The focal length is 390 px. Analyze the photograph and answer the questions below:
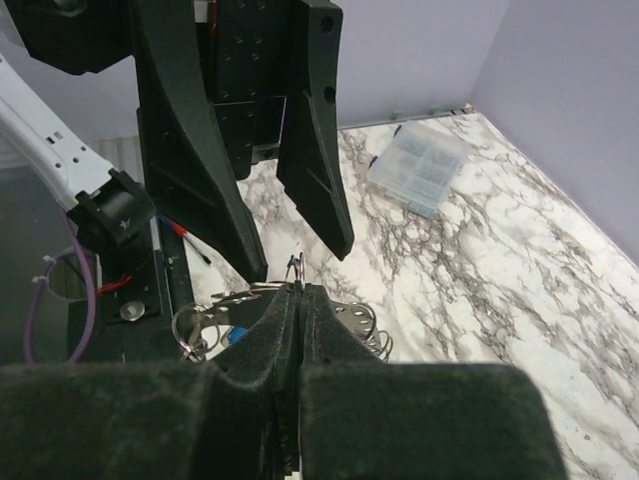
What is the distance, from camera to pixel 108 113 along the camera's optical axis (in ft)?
2.254

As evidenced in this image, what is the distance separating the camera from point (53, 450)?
2.9 centimetres

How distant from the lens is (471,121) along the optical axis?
0.889 metres

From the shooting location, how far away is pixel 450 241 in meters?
0.652

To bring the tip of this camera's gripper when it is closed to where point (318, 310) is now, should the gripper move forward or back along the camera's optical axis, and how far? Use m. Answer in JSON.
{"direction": "back", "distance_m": 0.038}

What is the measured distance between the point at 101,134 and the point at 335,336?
0.775 metres

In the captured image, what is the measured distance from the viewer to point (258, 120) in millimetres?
215

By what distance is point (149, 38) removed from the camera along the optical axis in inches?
5.57

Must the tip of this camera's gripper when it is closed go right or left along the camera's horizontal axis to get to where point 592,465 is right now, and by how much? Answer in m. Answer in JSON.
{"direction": "right", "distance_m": 0.322}

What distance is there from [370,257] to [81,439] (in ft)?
1.941

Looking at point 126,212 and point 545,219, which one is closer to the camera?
point 126,212

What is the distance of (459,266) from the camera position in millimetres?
620

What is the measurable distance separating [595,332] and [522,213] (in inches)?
9.36

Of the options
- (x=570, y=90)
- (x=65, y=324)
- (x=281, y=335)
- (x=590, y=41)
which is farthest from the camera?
(x=570, y=90)

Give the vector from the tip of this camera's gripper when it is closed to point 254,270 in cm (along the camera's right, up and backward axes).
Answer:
(-2.3, 0.8, -1.9)

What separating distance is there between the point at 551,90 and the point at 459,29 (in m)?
0.222

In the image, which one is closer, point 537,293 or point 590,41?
point 537,293

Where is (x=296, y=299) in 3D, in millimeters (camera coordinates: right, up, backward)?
(-8, -18, -122)

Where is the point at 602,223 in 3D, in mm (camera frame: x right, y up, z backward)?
(517, 36, -713)

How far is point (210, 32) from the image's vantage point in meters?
0.172

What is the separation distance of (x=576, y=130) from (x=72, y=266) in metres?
0.880

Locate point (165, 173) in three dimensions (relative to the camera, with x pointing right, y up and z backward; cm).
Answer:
(-7.5, 3.3, -18.7)

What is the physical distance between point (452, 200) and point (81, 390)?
0.736 m

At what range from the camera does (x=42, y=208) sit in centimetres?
60.7

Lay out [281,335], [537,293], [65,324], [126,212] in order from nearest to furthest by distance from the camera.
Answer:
[281,335] < [126,212] < [65,324] < [537,293]

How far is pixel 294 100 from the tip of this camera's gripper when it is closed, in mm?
105

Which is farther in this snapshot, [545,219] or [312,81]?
[545,219]
